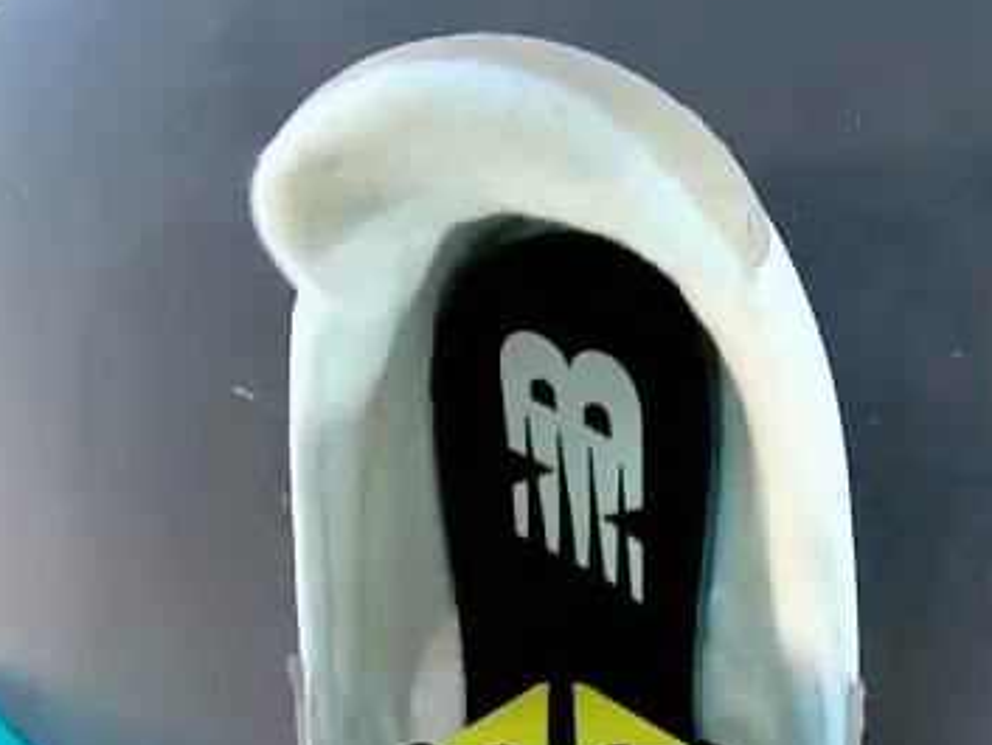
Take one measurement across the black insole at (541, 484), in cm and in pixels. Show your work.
Actual size ≈ 5.8 cm
Edge pixels: (439, 484), (709, 484)
Size in pixels = 709 - 439 = 270 px
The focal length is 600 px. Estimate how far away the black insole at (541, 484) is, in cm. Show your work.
Distance = focal length · actual size / size in pixels = 600 · 5.8 / 270 = 12.9 cm
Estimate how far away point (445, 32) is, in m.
0.156
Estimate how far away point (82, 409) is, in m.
0.208
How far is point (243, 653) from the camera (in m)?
0.200
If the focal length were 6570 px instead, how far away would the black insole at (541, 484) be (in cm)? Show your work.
Distance = focal length · actual size / size in pixels = 6570 · 5.8 / 270 = 141.1 cm
